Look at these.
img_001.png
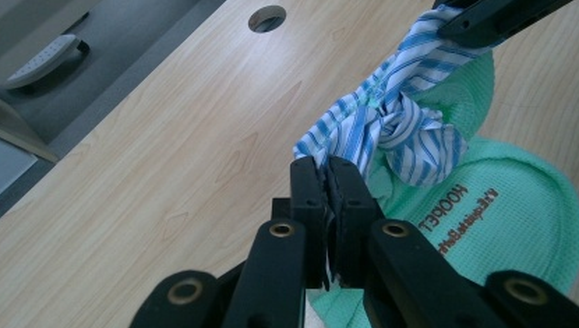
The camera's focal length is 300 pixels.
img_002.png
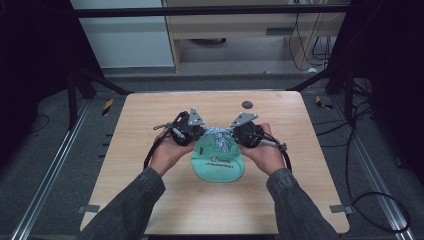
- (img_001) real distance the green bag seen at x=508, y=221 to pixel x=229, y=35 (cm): 34.5
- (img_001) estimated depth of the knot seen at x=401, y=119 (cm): 11.0
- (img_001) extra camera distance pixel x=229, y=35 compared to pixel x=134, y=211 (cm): 8.6
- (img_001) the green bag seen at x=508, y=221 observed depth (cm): 20.7
